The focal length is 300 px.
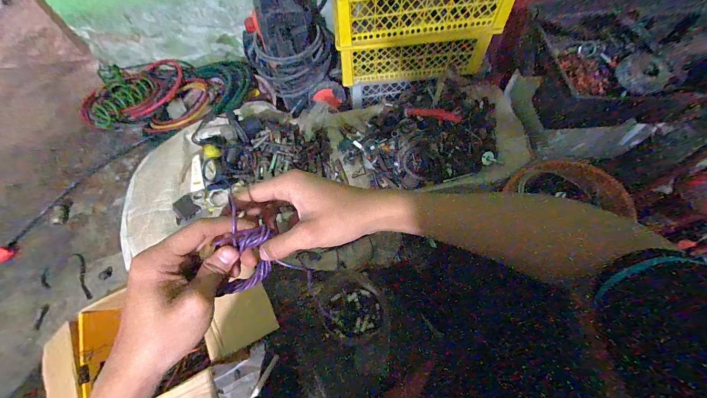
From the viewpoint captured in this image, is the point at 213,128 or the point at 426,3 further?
the point at 213,128

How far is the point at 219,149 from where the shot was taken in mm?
773

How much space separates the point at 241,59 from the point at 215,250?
1.100 meters

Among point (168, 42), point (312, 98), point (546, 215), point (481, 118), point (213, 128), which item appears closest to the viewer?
point (546, 215)

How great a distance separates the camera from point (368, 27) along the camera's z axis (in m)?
0.761

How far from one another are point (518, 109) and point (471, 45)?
0.225 m

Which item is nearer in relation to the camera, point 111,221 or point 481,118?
point 481,118

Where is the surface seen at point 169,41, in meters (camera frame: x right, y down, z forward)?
(-0.651, -0.556, 1.054)

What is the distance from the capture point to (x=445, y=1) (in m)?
0.726

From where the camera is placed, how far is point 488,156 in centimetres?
75.2

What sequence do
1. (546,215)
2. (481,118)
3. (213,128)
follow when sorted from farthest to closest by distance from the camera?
(213,128) → (481,118) → (546,215)

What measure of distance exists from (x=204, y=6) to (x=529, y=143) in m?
1.100

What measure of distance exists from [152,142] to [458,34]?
1.015 m

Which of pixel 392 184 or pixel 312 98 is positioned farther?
pixel 312 98

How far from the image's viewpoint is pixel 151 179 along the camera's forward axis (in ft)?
2.543

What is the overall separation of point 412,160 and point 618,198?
39.9cm

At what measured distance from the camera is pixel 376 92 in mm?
983

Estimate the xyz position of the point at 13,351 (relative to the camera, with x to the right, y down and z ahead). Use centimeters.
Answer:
(-83.3, 37.3, 73.1)

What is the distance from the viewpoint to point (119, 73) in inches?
43.00

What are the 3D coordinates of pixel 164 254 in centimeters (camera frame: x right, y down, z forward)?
(-14.0, 4.1, 22.0)

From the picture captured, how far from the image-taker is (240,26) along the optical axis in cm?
104.0

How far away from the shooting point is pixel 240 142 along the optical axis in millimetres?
798

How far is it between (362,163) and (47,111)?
45.73 inches
